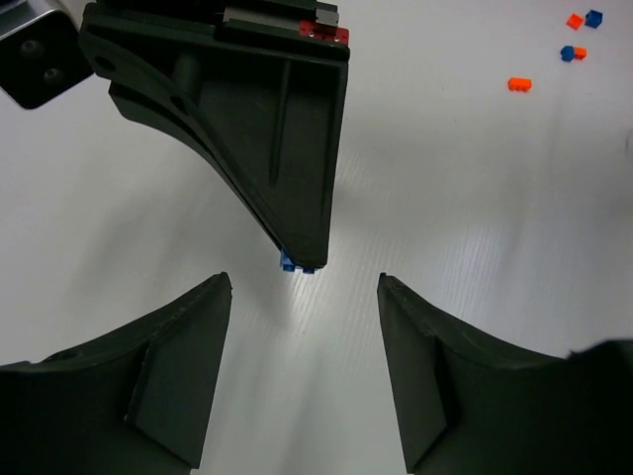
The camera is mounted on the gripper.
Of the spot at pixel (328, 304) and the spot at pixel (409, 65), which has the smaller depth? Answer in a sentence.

From the camera's viewpoint, the closer of the spot at pixel (328, 304) and the spot at pixel (409, 65) is the spot at pixel (328, 304).

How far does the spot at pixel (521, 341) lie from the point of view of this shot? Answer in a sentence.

The depth of the spot at pixel (521, 341) is 35.2 cm.

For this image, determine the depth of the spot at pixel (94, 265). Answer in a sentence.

The depth at the spot at pixel (94, 265) is 33.0 cm.

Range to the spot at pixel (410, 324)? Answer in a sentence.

Judging by eye, the spot at pixel (410, 324) is 9.9 cm from the camera.

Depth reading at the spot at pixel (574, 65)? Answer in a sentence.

The distance between the lens and the spot at pixel (574, 65) is 45.4 cm.

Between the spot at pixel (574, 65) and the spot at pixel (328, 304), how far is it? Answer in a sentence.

A straight line from the spot at pixel (328, 304) to the spot at pixel (574, 65) would be 40.8 cm long.

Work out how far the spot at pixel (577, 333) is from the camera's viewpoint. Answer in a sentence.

The spot at pixel (577, 333) lies at roughly 36.0 cm from the camera.

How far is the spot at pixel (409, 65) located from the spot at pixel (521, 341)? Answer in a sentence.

The spot at pixel (521, 341) lies at a distance from the spot at pixel (409, 65) of about 30.7 cm.

